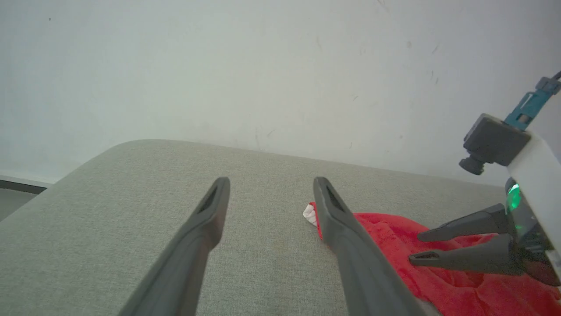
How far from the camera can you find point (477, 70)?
49.0 cm

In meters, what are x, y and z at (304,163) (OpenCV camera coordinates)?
(0.051, 0.024, 0.428)

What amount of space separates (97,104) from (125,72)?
5.44 inches

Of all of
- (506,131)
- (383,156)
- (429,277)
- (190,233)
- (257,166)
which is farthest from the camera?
(383,156)

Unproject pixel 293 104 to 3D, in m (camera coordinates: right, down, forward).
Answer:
(0.037, -0.123, 0.557)

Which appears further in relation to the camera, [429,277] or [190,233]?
[429,277]

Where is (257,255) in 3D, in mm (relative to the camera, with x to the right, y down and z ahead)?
(-23, 109, 229)

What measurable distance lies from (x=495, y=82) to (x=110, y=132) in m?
1.032

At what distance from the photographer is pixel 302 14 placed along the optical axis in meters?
0.459

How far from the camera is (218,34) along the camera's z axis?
0.485m

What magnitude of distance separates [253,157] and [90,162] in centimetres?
28.6

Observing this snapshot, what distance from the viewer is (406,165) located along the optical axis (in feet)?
2.054

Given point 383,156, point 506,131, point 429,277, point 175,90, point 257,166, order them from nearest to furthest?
point 506,131, point 429,277, point 257,166, point 175,90, point 383,156

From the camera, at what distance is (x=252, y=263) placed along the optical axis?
0.720 feet

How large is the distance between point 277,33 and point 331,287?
1.584 ft

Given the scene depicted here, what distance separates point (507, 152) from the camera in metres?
0.147

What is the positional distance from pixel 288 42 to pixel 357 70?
0.175 meters

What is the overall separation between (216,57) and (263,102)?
15.2 cm

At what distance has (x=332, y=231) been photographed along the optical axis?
76 mm

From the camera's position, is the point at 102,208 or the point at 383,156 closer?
the point at 102,208

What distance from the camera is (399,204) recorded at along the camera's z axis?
1.116ft

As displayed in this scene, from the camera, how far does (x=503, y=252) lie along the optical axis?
140mm

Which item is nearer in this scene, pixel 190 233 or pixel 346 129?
pixel 190 233
